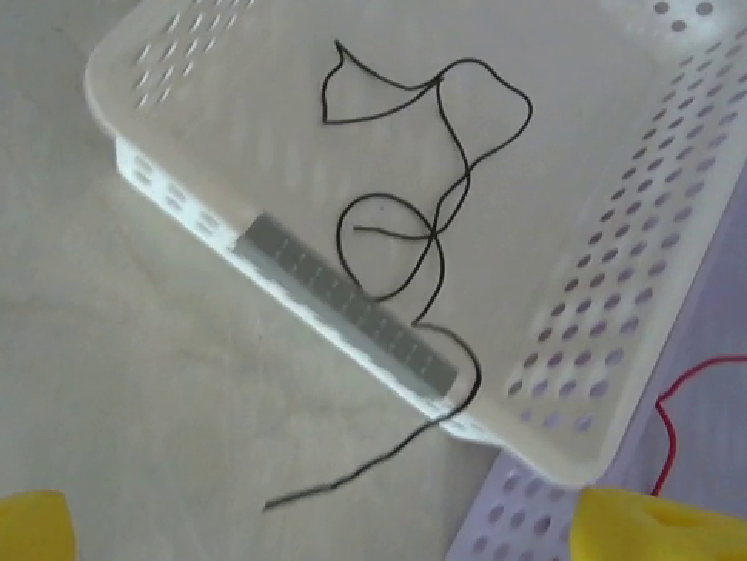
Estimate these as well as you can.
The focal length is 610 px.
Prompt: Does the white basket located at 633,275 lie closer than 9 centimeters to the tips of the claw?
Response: Nope

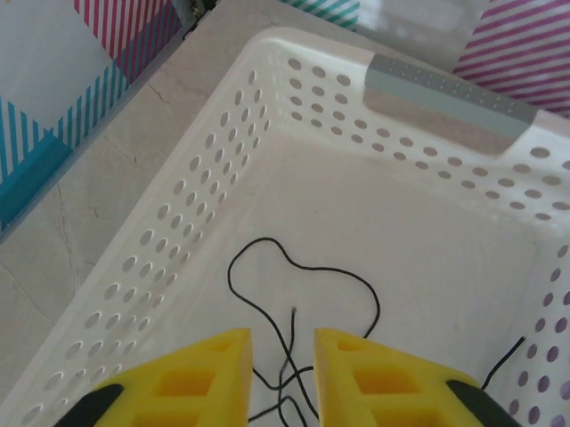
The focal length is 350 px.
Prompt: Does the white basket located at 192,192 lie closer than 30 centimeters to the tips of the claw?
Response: Yep

